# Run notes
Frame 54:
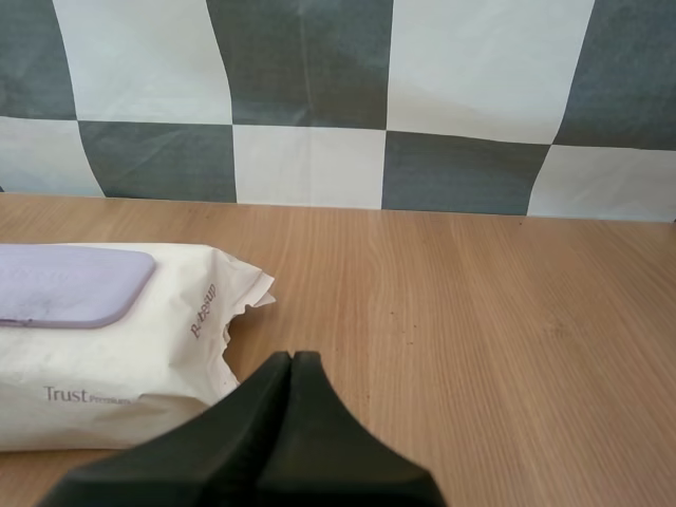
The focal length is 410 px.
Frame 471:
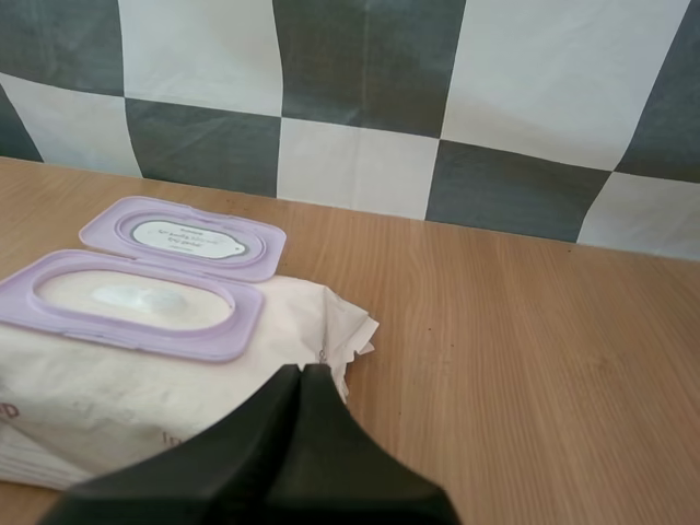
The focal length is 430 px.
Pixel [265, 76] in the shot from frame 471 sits 0.394 metres from the camera.
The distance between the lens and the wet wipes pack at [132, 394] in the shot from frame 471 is 0.155 metres.
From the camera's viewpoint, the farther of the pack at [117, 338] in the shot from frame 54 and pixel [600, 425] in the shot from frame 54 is pixel [600, 425] in the shot from frame 54.
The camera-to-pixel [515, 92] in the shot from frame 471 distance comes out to 0.356 metres.
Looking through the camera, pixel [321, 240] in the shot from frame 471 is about 0.393 metres away.
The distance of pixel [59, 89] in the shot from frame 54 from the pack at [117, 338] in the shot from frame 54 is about 0.339 metres.
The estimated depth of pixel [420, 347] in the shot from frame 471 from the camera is 0.294 metres.
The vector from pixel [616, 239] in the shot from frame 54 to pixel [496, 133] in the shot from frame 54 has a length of 0.164 metres.
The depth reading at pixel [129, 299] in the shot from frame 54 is 0.208 metres.
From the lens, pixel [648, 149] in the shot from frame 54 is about 0.381 metres away.
